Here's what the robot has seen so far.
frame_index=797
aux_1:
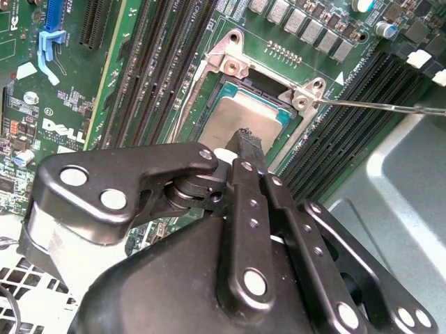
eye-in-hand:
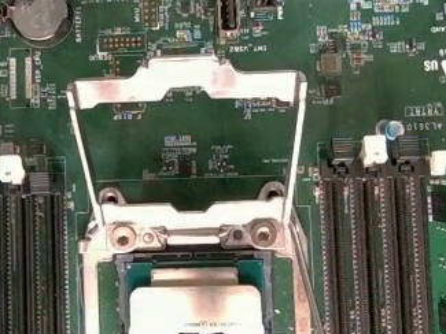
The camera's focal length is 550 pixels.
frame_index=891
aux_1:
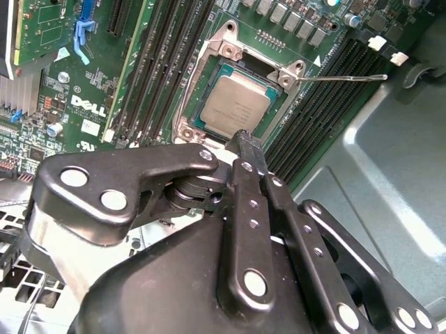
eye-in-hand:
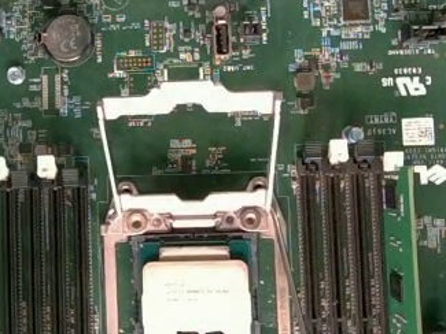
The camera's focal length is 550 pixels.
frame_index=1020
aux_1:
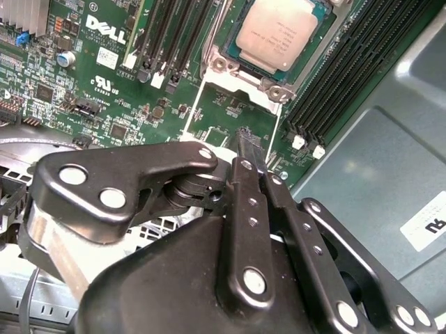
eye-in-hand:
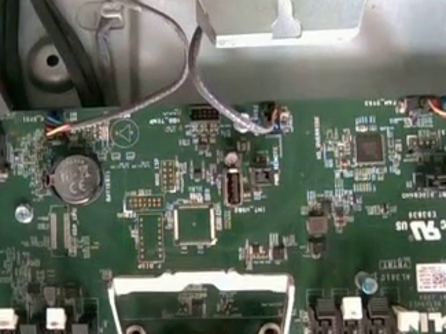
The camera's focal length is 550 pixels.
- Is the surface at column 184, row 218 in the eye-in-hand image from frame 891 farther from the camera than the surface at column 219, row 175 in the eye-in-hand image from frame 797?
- Yep
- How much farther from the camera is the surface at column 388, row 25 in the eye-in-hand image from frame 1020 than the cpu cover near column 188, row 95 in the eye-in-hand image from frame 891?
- 0.071 metres
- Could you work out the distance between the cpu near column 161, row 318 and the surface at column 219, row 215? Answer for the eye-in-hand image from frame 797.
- Roughly 0.038 metres
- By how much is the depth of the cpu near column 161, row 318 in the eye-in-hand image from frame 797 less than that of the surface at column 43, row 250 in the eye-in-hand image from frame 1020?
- 0.050 metres
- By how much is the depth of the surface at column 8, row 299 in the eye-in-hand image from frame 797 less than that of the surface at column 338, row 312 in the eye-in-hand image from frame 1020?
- 0.044 metres
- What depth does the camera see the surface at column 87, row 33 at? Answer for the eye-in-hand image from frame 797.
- Roughly 0.185 metres
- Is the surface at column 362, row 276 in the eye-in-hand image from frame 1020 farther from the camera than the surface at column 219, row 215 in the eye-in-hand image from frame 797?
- Yep
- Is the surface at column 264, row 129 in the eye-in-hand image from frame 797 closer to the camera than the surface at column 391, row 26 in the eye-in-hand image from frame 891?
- Yep
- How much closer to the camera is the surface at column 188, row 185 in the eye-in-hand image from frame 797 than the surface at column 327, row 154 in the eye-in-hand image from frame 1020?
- 0.045 metres
